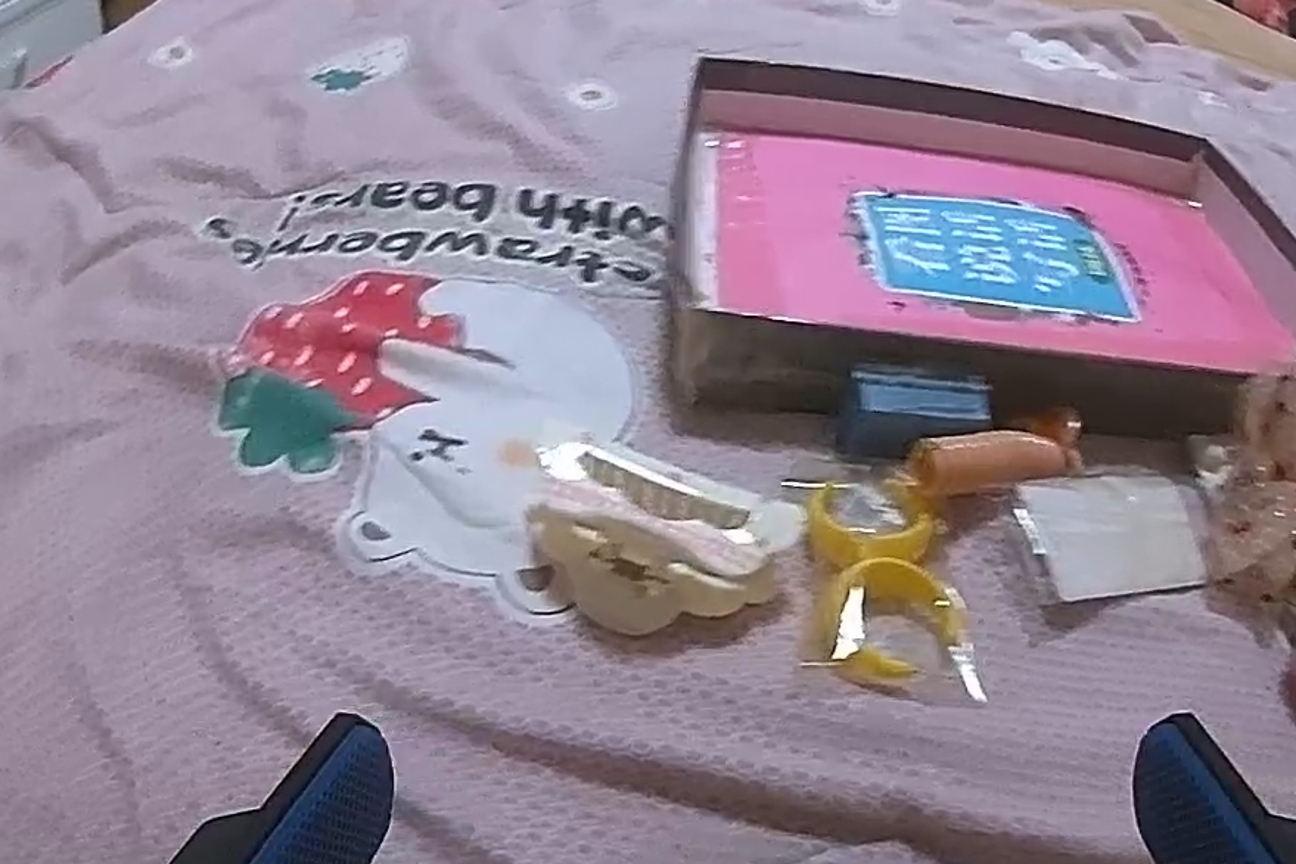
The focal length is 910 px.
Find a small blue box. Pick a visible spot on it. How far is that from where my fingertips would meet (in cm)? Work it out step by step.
Where the fingertips would meet: pixel (754, 716), depth: about 13.1 cm
Small blue box: pixel (892, 409), depth: about 27.5 cm
Forward = object depth - fingertip depth = 27.5 - 13.1 = 14.4 cm
Right of the fingertips: about 4.2 cm
Down from the fingertips: about -5.6 cm
Straight-line distance = sqrt(forward^2 + right^2 + down^2) = sqrt(14.4^2 + 4.2^2 + (-5.6)^2) = 16.0 cm
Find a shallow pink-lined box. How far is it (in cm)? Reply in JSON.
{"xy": [1090, 261], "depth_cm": 40.2}
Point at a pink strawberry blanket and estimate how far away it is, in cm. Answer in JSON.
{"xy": [123, 448], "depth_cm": 25.0}
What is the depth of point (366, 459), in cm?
25.6
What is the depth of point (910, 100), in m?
0.452
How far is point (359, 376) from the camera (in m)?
0.285
